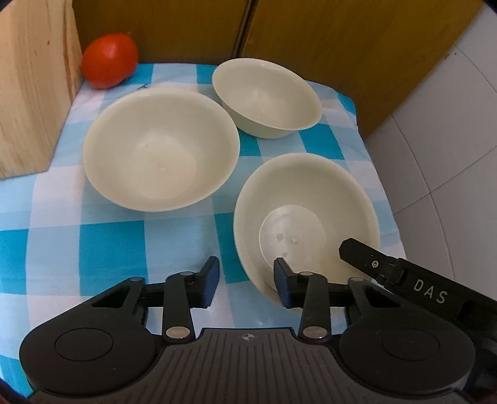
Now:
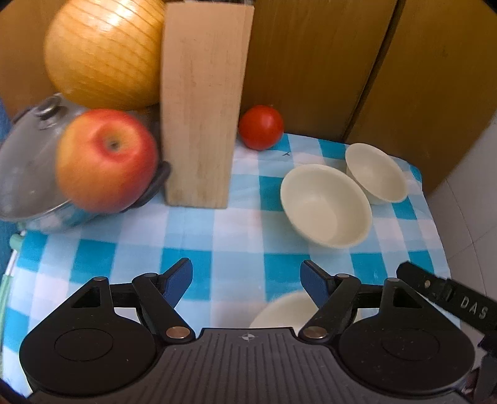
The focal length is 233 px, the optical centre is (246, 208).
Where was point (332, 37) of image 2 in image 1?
out of view
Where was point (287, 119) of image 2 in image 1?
[151, 46]
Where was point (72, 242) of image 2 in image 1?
out of view
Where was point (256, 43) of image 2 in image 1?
out of view
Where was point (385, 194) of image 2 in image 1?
[288, 123]
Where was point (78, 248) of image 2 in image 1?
out of view
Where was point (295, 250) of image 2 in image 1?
[122, 218]
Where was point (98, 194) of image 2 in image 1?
out of view
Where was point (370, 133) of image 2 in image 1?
[272, 51]
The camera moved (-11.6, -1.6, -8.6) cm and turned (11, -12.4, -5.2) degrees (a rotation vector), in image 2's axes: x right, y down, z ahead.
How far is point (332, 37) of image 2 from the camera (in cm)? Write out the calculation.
Match in image 1: out of view, so can't triangulate
Depth ≈ 23.8 cm
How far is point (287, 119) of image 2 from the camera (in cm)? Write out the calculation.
Match in image 1: (151, 46)
Lens distortion: too large to triangulate
Depth ≈ 36.1 cm
